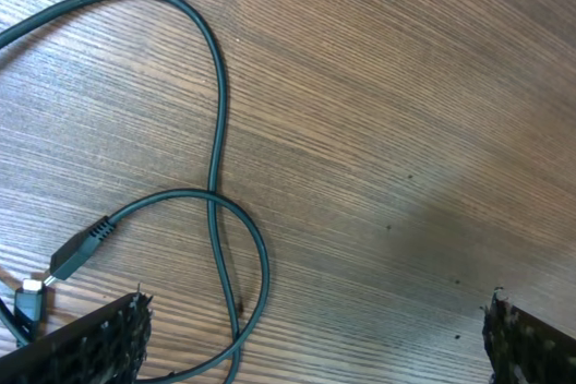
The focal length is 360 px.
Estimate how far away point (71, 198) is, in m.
0.216
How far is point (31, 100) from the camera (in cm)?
20.0
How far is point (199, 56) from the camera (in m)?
0.216
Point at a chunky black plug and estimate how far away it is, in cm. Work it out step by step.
Position in the image: (75, 251)
Edges: (50, 275), (108, 222)
Apparent span = √((108 − 50)² + (275 − 222)²) = 79 px
Actual span ≈ 4.4 cm
Distance from the camera = focal length × actual span ÷ apparent span = 360 × 4.4 ÷ 79 = 20.1 cm
